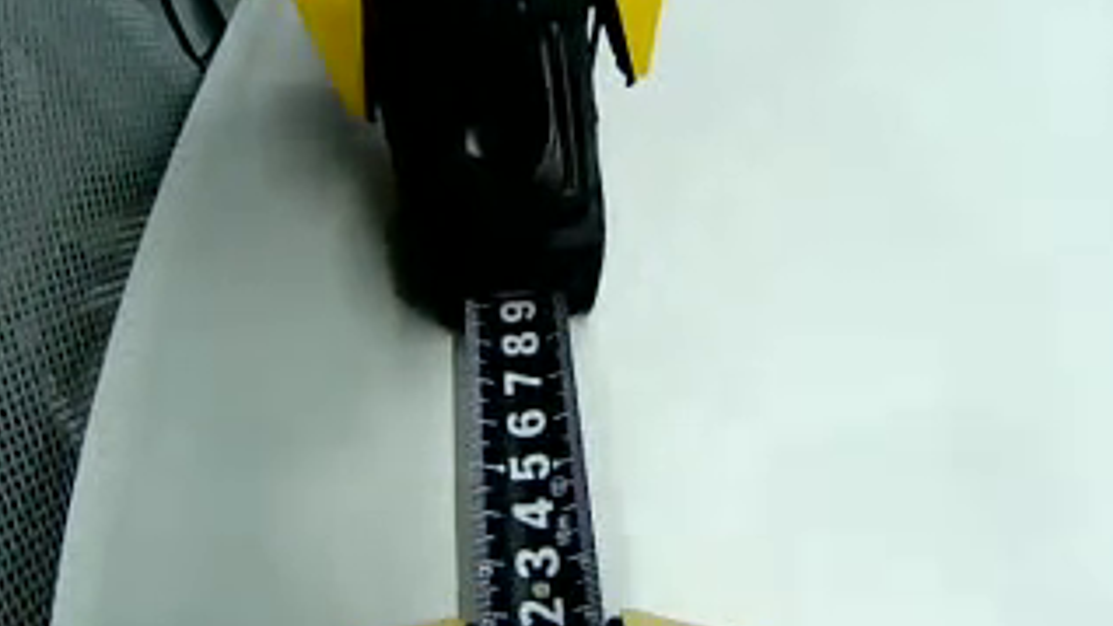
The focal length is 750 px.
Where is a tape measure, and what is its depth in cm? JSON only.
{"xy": [530, 526], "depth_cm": 13.5}
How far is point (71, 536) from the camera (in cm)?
15.1
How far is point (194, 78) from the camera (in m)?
0.275
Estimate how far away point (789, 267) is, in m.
0.180
